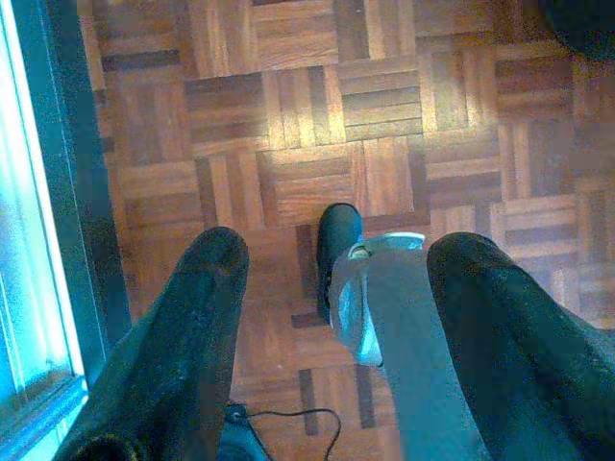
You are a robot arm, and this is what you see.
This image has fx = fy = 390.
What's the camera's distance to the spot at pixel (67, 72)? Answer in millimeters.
About 565 mm.

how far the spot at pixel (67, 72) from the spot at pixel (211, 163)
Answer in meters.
Around 0.238 m.

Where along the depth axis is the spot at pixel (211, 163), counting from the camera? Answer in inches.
About 25.2 in.

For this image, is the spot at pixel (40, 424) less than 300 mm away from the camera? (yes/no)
No

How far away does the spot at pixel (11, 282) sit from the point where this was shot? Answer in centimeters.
That's 47.7 cm.

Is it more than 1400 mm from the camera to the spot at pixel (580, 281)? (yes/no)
No

